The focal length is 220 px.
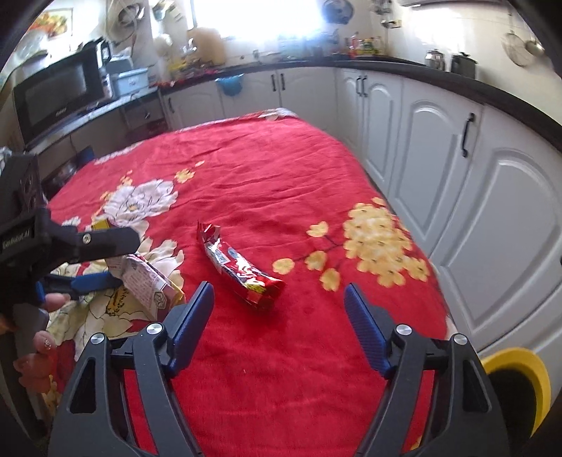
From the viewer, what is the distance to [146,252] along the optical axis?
0.19 m

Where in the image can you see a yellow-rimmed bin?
[516, 387]

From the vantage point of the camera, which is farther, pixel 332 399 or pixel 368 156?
pixel 368 156

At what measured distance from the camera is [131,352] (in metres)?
0.06

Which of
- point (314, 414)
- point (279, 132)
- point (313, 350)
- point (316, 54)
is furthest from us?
point (316, 54)

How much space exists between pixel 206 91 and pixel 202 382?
5.278ft

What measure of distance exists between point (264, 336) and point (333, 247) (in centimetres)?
9.0

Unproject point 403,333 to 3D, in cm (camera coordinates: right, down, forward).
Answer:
(4.8, 4.0, 6.7)

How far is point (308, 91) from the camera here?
1.28 m

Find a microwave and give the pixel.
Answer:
(60,91)

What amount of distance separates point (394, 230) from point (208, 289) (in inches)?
6.05

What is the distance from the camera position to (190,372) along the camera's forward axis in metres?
0.11

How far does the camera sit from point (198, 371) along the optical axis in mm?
114

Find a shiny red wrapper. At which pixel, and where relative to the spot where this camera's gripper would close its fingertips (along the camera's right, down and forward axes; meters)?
[242,271], offset (-0.029, -0.006, 0.029)

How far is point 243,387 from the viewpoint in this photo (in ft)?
0.35

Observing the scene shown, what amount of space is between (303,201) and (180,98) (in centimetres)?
155.0

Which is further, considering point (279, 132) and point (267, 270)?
point (279, 132)

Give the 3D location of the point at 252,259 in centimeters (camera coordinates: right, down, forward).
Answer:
(-2.2, 2.4, 17.9)

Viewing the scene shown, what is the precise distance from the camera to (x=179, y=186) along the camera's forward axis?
0.28 m

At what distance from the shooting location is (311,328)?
0.434 ft
